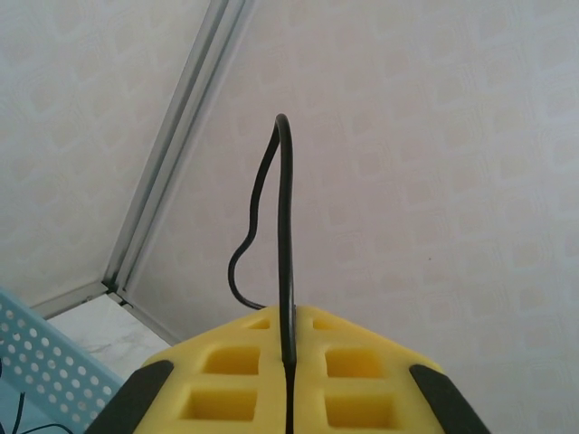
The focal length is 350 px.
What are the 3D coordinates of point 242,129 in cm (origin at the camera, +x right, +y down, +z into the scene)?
(-6.0, -11.5, 47.0)

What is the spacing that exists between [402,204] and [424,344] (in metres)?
0.180

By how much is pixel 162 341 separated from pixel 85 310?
0.108m

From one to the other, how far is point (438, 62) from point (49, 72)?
1.249 ft

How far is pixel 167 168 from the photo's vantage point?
0.493 m

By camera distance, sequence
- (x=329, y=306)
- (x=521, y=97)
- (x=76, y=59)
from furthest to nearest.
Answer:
(x=329, y=306), (x=521, y=97), (x=76, y=59)

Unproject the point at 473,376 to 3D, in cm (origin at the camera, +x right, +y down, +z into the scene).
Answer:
(22.7, 19.6, 42.7)

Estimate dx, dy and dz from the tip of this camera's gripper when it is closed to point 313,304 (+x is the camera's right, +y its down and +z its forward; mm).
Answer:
(34, 90, 385)

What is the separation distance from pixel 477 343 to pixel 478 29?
0.354m

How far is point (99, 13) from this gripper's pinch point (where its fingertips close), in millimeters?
336

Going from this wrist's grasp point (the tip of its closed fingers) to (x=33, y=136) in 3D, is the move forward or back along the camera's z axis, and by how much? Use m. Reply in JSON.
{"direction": "forward", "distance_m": 0.220}

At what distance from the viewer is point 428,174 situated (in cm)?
40.6

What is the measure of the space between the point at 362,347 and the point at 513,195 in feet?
1.282

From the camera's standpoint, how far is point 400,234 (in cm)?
42.8

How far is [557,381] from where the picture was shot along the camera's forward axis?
0.398 meters

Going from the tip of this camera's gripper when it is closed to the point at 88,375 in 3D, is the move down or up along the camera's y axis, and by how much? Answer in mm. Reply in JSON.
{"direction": "down", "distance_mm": 113}

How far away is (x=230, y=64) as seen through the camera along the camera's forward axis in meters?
0.458

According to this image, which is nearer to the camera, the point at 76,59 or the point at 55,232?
the point at 76,59

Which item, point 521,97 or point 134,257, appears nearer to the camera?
point 521,97

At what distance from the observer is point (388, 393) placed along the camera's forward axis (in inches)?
2.27

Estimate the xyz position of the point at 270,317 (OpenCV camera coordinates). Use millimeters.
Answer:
(-4, 24, 83)

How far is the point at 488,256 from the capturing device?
0.400m

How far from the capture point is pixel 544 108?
360 mm

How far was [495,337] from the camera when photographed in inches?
16.22

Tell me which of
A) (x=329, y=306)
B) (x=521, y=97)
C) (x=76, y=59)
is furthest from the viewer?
(x=329, y=306)

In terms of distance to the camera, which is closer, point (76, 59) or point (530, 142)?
point (76, 59)

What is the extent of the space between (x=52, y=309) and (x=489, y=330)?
53.9 centimetres
